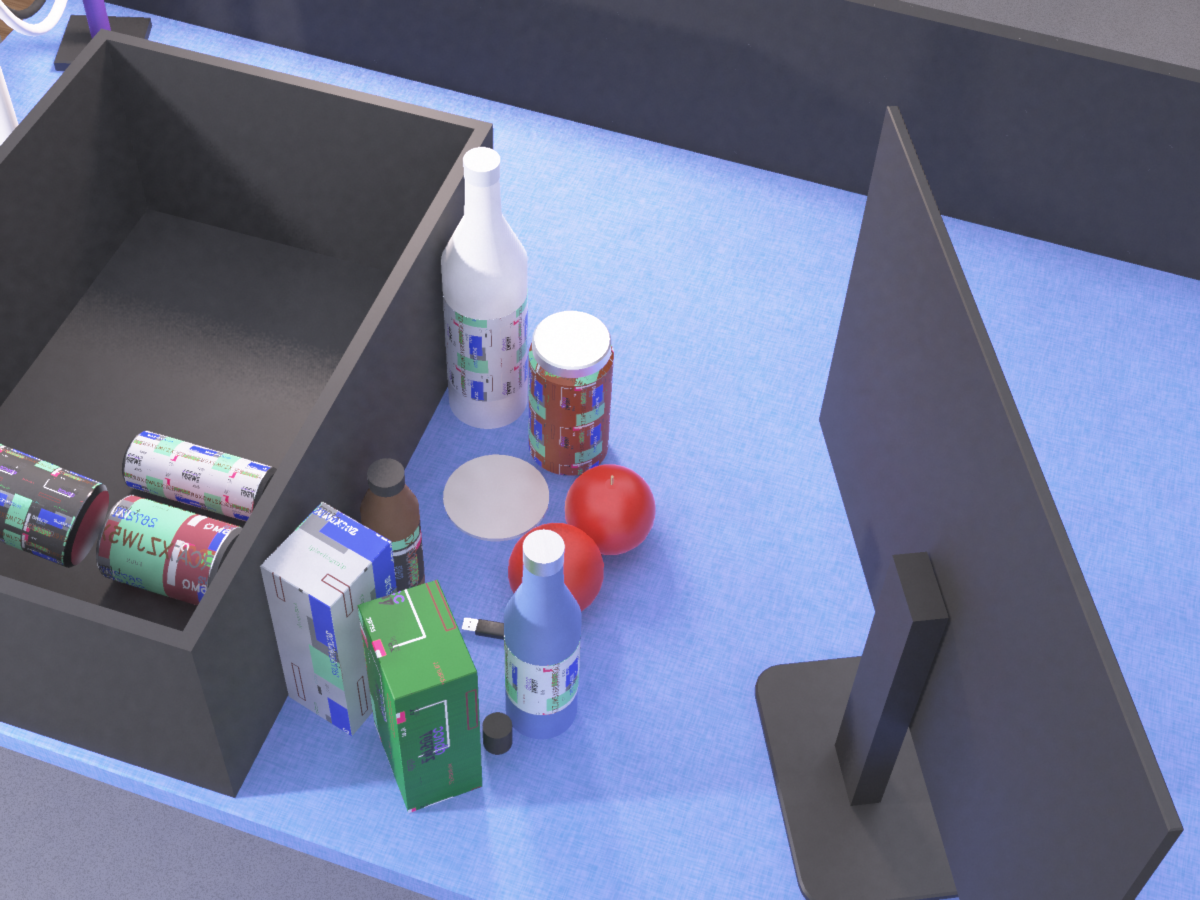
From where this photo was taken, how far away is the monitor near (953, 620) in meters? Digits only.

1.09

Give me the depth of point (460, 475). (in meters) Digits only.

1.50

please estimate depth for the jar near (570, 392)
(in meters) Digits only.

1.41

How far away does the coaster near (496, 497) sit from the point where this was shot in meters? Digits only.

1.49

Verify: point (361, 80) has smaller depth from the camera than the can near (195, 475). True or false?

False.

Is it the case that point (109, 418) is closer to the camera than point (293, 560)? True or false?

False.

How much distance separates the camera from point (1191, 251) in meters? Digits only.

1.68

